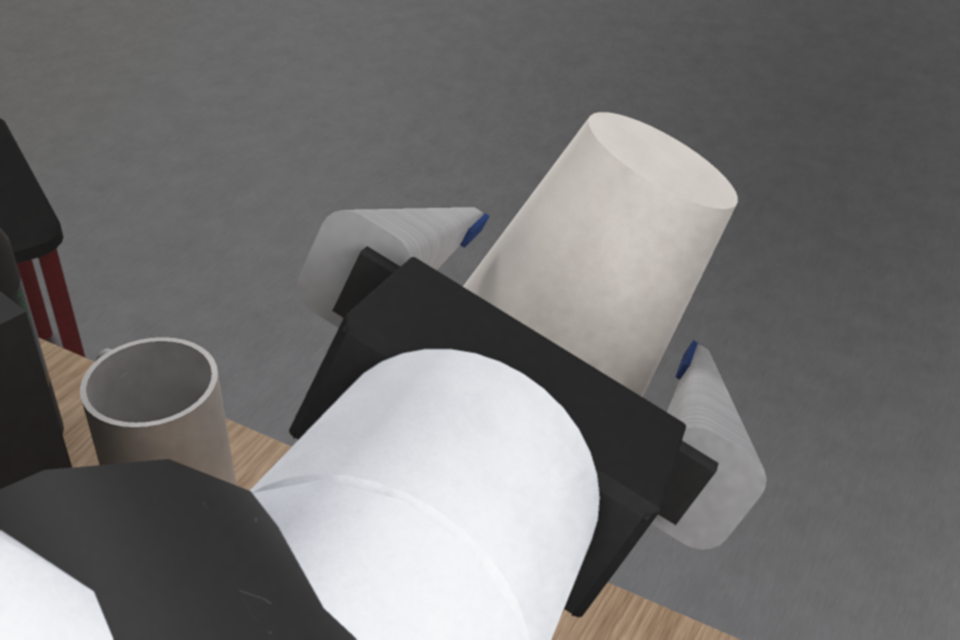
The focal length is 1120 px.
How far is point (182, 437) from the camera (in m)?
0.565
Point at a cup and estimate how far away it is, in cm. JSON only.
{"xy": [610, 246], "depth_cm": 39.4}
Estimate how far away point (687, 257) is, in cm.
40.0
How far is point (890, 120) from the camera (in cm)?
284.0
